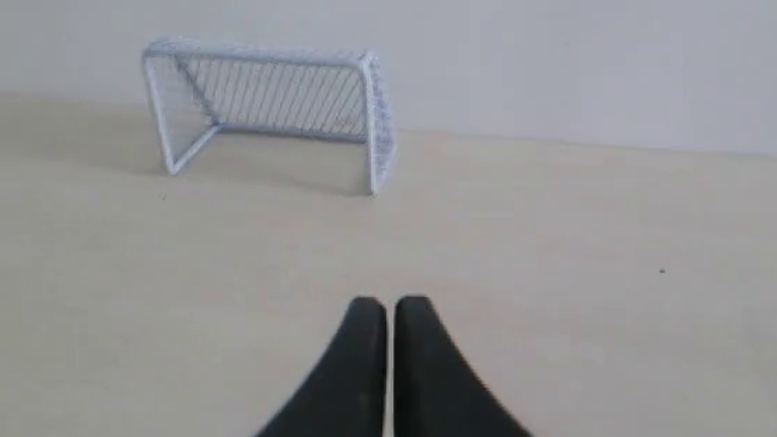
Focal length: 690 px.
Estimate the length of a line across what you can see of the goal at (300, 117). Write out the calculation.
Actual span ≈ 21.7 cm
Endpoints: (152, 106), (392, 124)
Span in pixels = √((392 - 152)² + (124 - 106)²) = 241 px
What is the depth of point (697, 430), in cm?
39.3
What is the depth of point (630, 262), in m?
0.519
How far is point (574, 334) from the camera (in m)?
0.459
